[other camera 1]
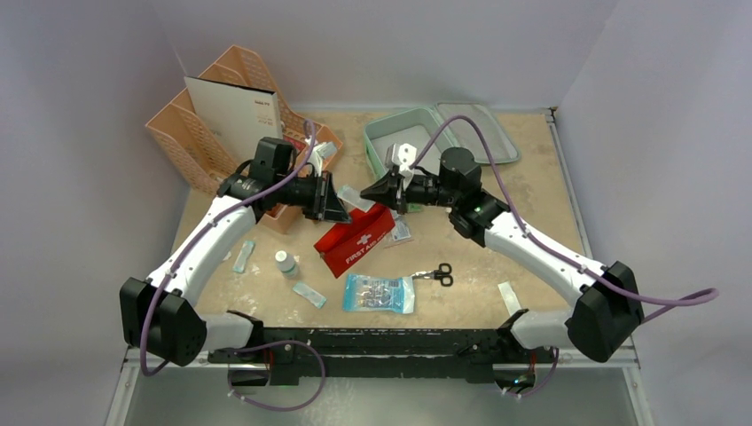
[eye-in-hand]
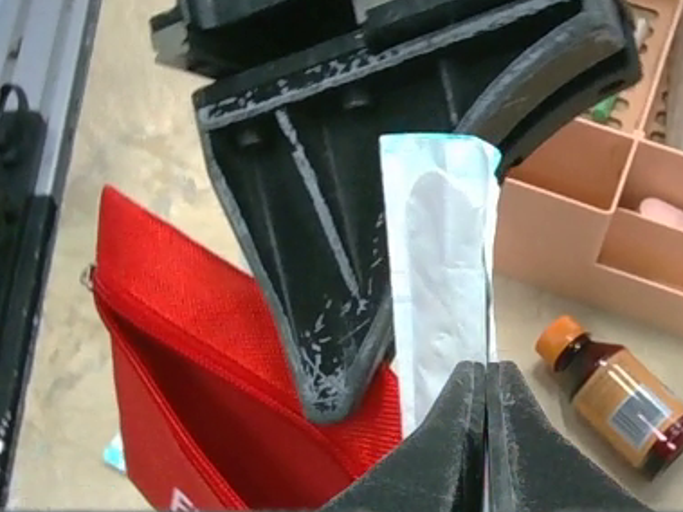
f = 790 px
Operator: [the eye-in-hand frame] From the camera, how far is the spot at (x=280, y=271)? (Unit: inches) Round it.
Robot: It's about 8 inches away.
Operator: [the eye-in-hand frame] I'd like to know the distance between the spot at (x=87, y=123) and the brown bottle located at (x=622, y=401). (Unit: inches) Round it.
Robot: Around 16 inches, point to point.
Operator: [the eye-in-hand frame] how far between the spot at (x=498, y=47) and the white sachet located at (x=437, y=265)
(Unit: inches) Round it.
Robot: Close to 2 inches.
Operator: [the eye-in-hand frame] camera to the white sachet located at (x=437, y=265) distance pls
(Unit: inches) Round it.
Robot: About 6 inches.
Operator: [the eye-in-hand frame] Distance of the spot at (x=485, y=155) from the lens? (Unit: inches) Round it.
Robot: That's 5 inches.
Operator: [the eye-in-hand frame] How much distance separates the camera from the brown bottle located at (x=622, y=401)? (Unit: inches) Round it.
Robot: Roughly 15 inches.
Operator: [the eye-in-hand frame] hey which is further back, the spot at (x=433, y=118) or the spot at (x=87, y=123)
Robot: the spot at (x=87, y=123)
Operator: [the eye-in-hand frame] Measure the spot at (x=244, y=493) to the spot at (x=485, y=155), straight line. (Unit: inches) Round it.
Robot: It's about 5 inches.
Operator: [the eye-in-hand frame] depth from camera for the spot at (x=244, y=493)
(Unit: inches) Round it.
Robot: Estimated at 9 inches.
